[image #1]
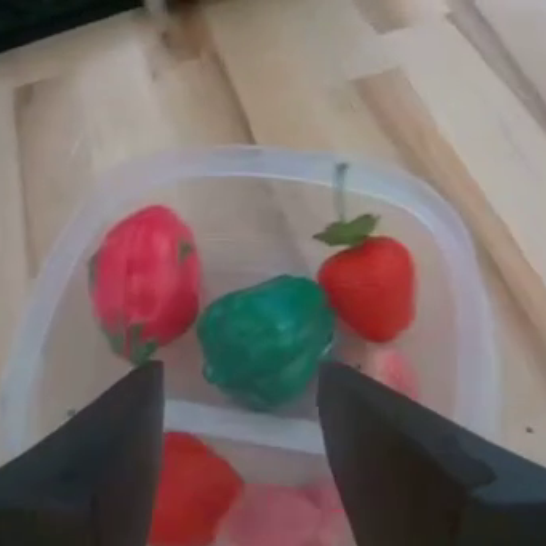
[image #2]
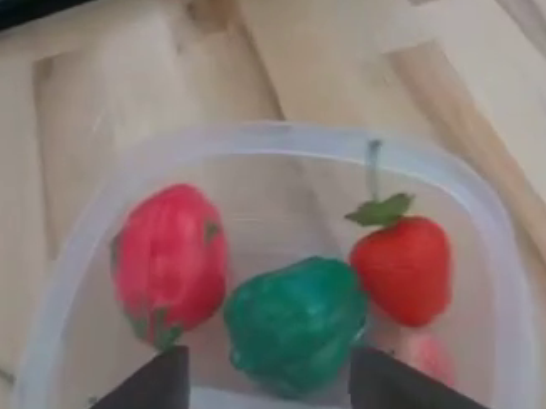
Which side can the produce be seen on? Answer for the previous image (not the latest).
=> left
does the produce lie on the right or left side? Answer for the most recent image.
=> left
